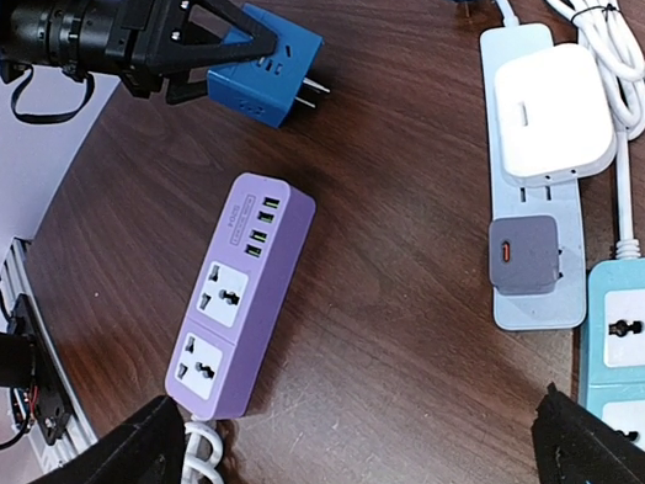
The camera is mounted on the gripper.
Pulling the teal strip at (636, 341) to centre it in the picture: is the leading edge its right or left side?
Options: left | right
left
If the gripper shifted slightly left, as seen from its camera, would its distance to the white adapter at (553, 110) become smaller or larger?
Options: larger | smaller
larger
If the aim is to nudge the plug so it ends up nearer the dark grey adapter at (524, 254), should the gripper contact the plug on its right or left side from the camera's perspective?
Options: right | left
left
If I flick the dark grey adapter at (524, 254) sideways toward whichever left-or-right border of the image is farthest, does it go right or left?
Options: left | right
left
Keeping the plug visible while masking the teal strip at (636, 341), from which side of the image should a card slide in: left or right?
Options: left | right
right
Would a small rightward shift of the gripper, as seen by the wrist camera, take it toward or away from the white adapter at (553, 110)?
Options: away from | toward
toward
